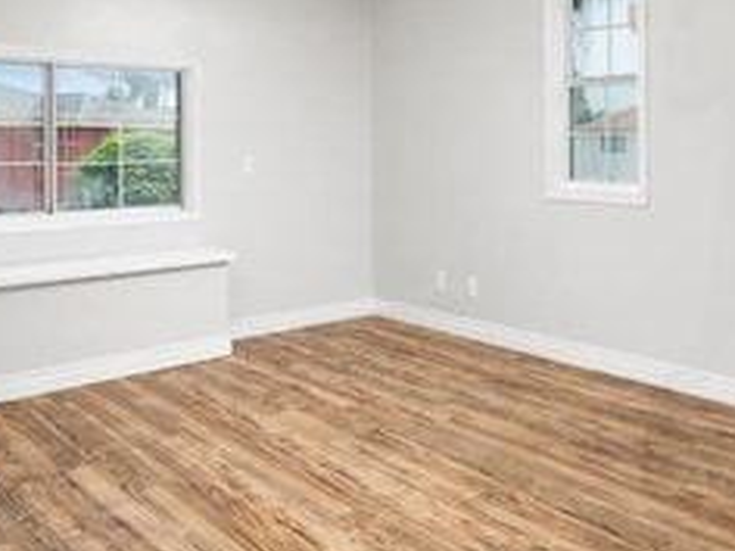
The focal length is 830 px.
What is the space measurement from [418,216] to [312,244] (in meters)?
0.80

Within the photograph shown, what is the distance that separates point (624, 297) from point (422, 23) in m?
2.48

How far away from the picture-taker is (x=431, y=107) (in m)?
5.74

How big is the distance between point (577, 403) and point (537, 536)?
4.68ft

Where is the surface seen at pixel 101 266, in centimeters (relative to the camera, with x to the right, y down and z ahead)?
(-146, -10, 509)

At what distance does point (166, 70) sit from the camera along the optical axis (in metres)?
5.53

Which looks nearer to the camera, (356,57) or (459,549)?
(459,549)

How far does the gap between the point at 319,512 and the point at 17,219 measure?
2.91 m

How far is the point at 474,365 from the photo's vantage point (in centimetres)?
500

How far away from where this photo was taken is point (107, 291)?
5.02 m

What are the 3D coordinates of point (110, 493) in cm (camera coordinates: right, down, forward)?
(-92, 78, 353)

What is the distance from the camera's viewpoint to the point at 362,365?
5112mm

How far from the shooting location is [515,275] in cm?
526

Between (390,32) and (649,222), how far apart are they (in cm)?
264

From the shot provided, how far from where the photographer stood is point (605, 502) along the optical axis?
3.12 metres

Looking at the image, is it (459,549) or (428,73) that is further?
(428,73)

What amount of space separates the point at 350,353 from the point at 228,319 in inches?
32.0

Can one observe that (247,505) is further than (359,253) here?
No

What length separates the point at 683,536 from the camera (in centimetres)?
282

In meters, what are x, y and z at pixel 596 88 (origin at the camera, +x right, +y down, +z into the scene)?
(1.38, -1.12, 4.68)

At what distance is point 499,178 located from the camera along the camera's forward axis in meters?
5.28
